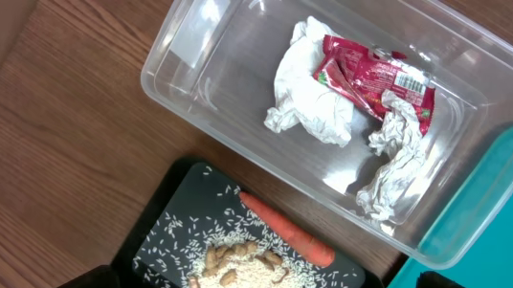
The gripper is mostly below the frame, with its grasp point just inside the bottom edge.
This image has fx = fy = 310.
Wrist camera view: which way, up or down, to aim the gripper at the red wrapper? Up.
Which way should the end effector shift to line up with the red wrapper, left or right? Right.
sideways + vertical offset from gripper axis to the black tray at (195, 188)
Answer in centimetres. Left by 8.6 centimeters; down by 10.8 centimeters.
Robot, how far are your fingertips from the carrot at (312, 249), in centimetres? 25.9 centimeters.
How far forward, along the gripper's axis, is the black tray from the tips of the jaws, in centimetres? 25.6 centimeters.
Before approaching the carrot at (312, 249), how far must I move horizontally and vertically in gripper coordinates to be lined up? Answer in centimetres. Right by 4.9 centimeters; down by 15.5 centimeters.
